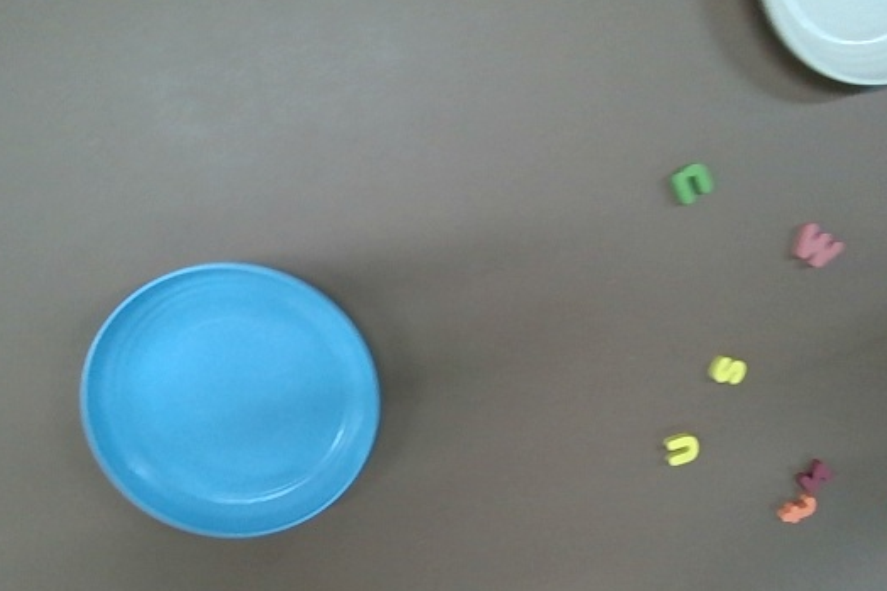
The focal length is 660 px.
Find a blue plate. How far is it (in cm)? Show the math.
Pixel: (229, 383)
Opposite edges: (82, 400), (378, 400)
Size in the image = 378 − 82 = 296 px
True size ≈ 19.7 cm
Depth = focal length × true size / size in the image = 660 × 19.7 / 296 = 43.9 cm
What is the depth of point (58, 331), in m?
0.437
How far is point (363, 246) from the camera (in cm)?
44.6
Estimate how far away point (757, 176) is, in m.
0.466
